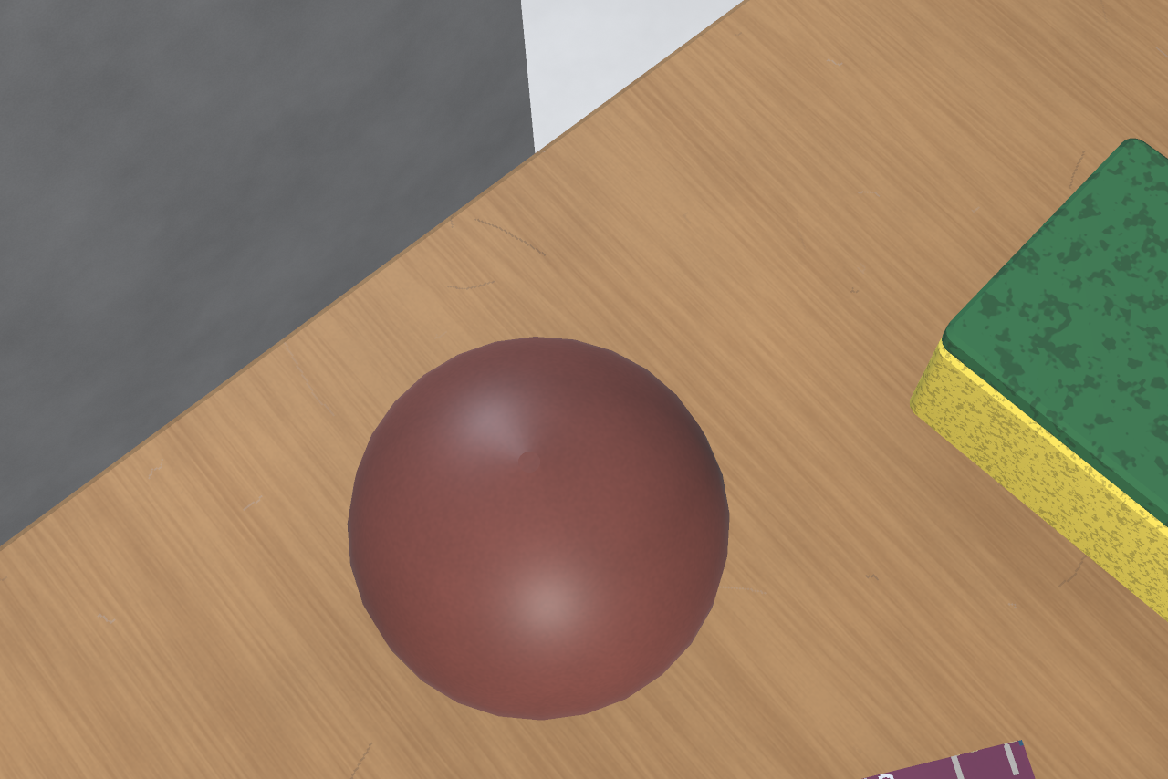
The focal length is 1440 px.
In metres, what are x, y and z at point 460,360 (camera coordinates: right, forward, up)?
(-0.021, 0.245, 0.005)

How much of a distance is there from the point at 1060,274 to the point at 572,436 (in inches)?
4.03

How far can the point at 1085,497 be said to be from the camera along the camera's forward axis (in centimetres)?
26.7

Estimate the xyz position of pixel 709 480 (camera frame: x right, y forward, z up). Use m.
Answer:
(0.021, 0.241, -0.015)

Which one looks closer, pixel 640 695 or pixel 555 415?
pixel 555 415

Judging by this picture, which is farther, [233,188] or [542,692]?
[233,188]

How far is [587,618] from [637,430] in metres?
0.03

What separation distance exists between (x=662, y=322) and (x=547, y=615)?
0.10m

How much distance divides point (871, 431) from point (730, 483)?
0.03 meters

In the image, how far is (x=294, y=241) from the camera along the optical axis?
73.1 centimetres

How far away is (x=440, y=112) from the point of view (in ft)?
2.41

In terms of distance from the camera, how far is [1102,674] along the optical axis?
27.6cm

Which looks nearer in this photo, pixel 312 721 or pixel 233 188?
pixel 312 721

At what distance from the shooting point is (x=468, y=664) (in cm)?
23.0

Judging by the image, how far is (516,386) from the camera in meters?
0.23

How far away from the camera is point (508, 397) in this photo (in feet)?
0.76

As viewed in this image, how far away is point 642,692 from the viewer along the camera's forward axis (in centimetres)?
27.6

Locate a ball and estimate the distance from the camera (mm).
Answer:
(538, 528), 221 mm
